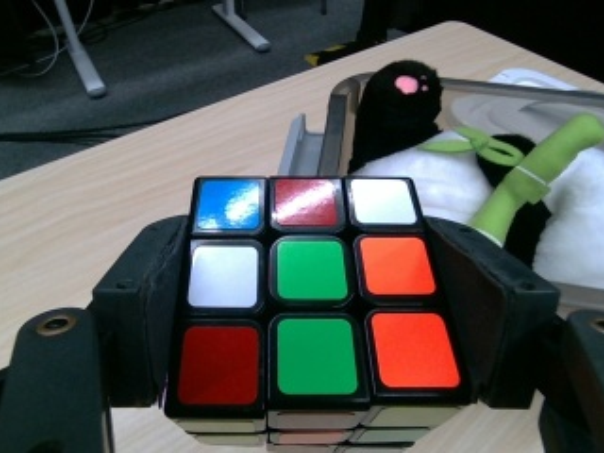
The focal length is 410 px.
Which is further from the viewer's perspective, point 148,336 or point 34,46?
point 34,46

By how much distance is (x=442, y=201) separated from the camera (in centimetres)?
22.8

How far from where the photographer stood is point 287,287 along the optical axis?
0.285ft

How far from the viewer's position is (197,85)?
5.368 feet

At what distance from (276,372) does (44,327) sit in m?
0.04

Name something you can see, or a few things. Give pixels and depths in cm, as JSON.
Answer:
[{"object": "colour-tiled puzzle cube", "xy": [310, 293], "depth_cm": 8.6}]

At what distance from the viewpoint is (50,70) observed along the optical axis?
1.66 m

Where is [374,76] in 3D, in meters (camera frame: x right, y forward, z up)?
(0.043, 0.251, 0.091)

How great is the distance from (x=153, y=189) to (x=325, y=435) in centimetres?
32.7

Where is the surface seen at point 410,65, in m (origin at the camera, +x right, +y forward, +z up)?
(0.063, 0.244, 0.094)

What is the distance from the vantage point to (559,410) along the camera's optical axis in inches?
2.62

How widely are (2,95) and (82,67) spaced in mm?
326

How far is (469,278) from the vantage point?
0.08m

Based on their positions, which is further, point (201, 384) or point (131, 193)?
point (131, 193)

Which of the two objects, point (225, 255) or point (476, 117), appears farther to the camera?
point (476, 117)

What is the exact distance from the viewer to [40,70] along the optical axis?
5.421ft

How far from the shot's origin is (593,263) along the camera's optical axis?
0.693 feet

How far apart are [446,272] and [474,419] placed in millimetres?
219
